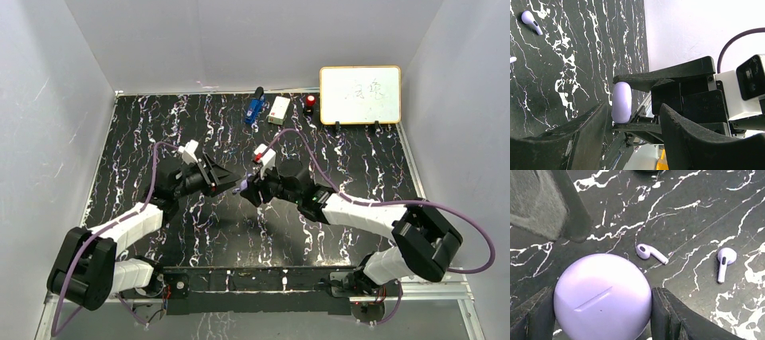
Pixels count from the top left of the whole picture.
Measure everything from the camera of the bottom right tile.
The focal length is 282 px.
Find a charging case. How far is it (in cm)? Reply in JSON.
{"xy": [603, 311], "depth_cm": 13.1}
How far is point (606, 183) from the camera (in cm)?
31.0
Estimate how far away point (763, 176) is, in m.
0.287
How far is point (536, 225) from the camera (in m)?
0.112
